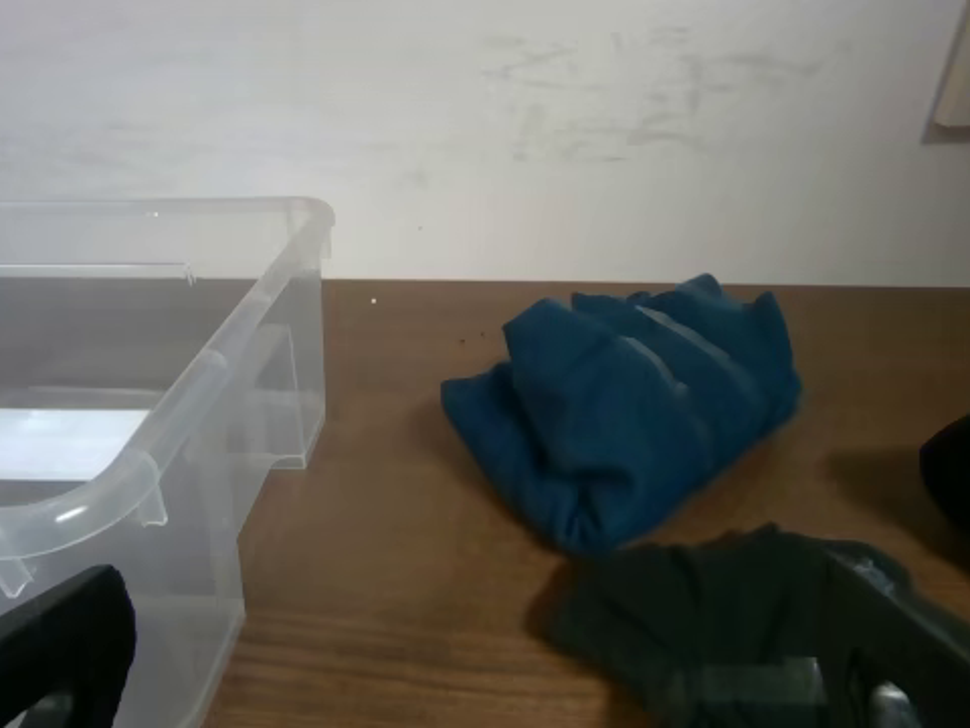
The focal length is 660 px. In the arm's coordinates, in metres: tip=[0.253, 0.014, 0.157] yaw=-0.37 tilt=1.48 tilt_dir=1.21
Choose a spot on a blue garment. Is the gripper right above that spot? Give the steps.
Blue garment: at (643, 385)
Going straight down, the gripper lands: below the picture
Offset right in the picture ~ 0.089 m
Offset up in the picture ~ 0.194 m
Picture right, in the arm's axes = (cos(yaw), sin(yaw)) = (cos(-0.37), sin(-0.37)) = (0.932, -0.362)
Picture up, in the arm's axes = (-sin(yaw), cos(yaw)) = (0.362, 0.932)
Move = offset right * picture right + offset up * picture up = 0.089 * (0.932, -0.362) + 0.194 * (0.362, 0.932) = (0.153, 0.149) m
Goal = tip + move = (0.253, 0.014) + (0.153, 0.149) = (0.406, 0.163) m
Distance to move = sqrt(0.153**2 + 0.149**2) = 0.214 m
Lined up (within 0.02 m)? 0.214 >= 0.02, so no
